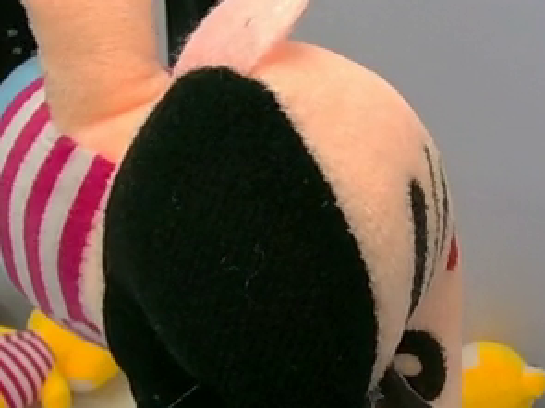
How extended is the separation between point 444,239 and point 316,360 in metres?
0.048

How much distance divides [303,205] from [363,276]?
0.47 inches

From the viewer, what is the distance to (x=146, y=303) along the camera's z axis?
0.101 m

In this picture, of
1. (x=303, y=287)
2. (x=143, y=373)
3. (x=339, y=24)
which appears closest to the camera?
(x=303, y=287)

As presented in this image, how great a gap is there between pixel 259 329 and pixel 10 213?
3.81 inches

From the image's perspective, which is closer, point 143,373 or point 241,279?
point 241,279

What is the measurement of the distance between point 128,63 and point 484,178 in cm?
61.0

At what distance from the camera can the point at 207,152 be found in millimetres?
97

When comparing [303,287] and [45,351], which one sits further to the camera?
[45,351]

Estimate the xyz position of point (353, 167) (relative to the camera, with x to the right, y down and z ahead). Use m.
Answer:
(0.011, -0.005, 0.097)

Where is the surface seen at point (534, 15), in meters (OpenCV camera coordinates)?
(0.235, -0.168, 0.638)

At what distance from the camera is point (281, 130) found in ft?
0.312

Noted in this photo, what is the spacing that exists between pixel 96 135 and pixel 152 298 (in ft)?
0.230

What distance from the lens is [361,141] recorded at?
0.102m

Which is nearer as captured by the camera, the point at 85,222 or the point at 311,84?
the point at 311,84

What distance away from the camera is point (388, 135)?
10.8cm

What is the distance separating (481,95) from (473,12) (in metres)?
0.079

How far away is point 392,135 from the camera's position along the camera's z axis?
0.357 ft

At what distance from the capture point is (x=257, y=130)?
0.096 m

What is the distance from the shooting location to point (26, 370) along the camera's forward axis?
662 mm

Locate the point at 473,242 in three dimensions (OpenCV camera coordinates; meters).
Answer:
(0.215, 0.041, 0.756)

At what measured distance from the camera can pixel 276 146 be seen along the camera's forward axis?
9.5 cm

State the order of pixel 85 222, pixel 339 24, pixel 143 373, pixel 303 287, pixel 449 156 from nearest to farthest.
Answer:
1. pixel 303 287
2. pixel 143 373
3. pixel 85 222
4. pixel 339 24
5. pixel 449 156
